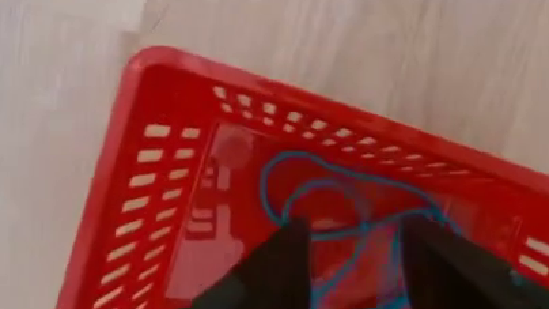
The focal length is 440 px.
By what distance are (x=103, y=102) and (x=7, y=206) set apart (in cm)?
5.0

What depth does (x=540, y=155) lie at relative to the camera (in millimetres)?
160

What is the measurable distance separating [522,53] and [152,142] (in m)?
0.135

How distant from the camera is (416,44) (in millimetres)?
158

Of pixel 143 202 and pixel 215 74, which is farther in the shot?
pixel 143 202

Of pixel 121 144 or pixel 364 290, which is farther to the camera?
pixel 364 290

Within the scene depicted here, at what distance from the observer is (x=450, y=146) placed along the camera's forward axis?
0.105 meters

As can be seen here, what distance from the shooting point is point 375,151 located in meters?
0.131

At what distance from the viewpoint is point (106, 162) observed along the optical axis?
0.346 ft

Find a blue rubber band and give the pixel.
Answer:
[339, 210]

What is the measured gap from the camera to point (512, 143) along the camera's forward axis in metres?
0.160

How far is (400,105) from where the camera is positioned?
159mm

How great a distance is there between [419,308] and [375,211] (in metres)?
0.073

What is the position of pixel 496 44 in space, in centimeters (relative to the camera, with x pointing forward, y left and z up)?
(15.8, -8.3, 4.1)

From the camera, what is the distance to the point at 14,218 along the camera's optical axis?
0.163 meters

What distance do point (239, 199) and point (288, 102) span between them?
6.5 centimetres

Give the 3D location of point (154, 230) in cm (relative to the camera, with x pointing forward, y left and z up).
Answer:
(14.3, 3.8, -2.4)

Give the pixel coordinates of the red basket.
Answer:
(148, 161)

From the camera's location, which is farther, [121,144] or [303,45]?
[303,45]
